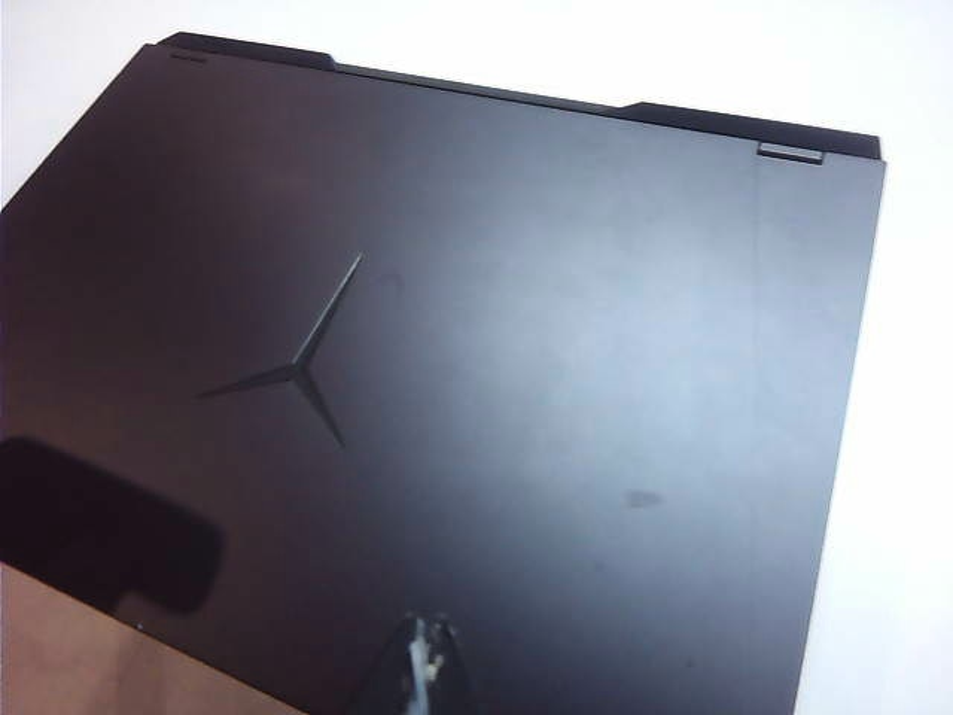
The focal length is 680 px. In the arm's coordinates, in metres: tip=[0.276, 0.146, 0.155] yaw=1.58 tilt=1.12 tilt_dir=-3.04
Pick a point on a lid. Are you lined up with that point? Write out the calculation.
Lid: at (492, 373)
Spot straight below the gripper: (519, 700)
Error right in the image ~ -0.009 m
Error up in the image ~ 0.101 m
Image right, in the arm's axes = (cos(yaw), sin(yaw)) = (cos(1.58), sin(1.58)) = (-0.009, 1.000)
Image up, in the arm's axes = (-sin(yaw), cos(yaw)) = (-1.000, -0.009)
Move = error right * image right + error up * image up = -0.009 * (-0.009, 1.000) + 0.101 * (-1.000, -0.009) = (-0.101, -0.010) m
New position = tip + move = (0.276, 0.146) + (-0.101, -0.010) = (0.175, 0.136) m
Length of the move = sqrt((-0.101)**2 + (-0.010)**2) = 0.101 m
Lined up (within 0.02 m)? 0.101 >= 0.02, so no
